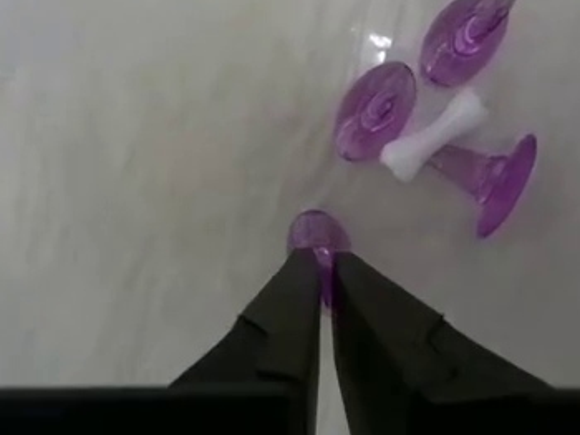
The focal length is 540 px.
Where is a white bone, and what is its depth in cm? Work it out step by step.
Pixel: (446, 127)
Opposite edges: (390, 169), (479, 97)
Span in pixels = √((479 − 390)² + (169 − 97)²) = 114 px
Physical span ≈ 2.4 cm
Distance = focal length × physical span ÷ span in pixels = 540 × 2.4 ÷ 114 = 11.4 cm
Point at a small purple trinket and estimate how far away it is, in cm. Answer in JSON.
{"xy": [320, 229], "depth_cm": 12.1}
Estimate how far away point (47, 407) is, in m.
0.035
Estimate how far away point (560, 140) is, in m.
0.120
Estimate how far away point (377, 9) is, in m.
0.119
